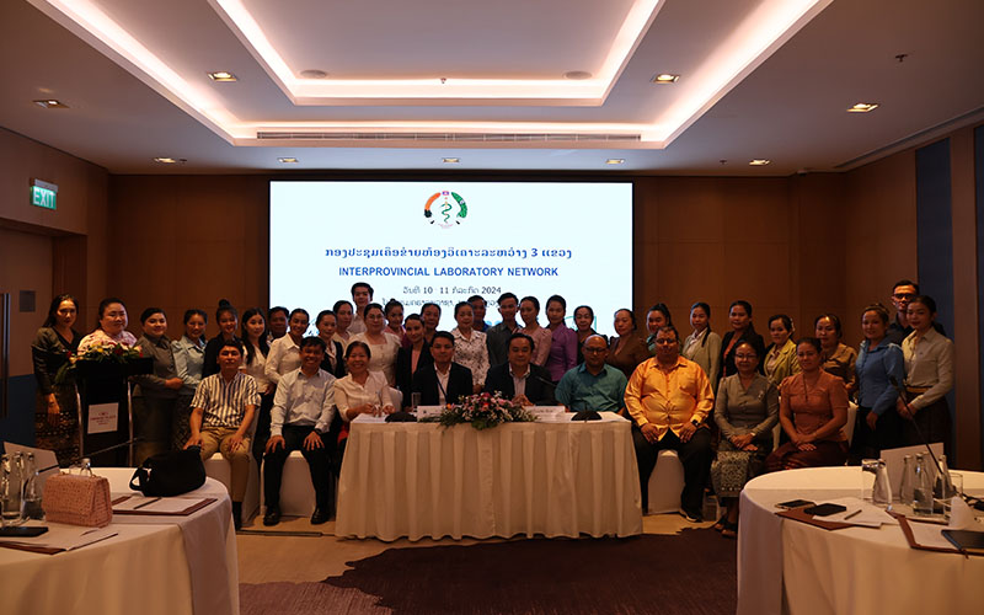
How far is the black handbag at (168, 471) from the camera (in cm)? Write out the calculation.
Edge pixels: (129, 485), (205, 467)
True span ≈ 28.7 cm
Span in the image = √((205 - 129)² + (485 - 467)²) = 78 px
Focal length ≈ 730 px
Depth = focal length · true span / span in the image = 730 · 28.7 / 78 = 268.6 cm
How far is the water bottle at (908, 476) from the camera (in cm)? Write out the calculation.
Edge pixels: (908, 454), (906, 504)
True span ≈ 17.2 cm
Span in the image = √((908 - 906)² + (504 - 454)²) = 50 px
Depth = focal length · true span / span in the image = 730 · 17.2 / 50 = 251.1 cm
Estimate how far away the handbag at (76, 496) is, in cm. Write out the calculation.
Edge pixels: (42, 499), (111, 499)
True span ≈ 21.8 cm
Span in the image = 111 - 42 = 69 px
Depth = focal length · true span / span in the image = 730 · 21.8 / 69 = 230.6 cm
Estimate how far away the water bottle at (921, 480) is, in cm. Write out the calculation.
Edge pixels: (923, 454), (922, 514)
True span ≈ 19.8 cm
Span in the image = √((923 - 922)² + (514 - 454)²) = 60 px
Depth = focal length · true span / span in the image = 730 · 19.8 / 60 = 240.9 cm
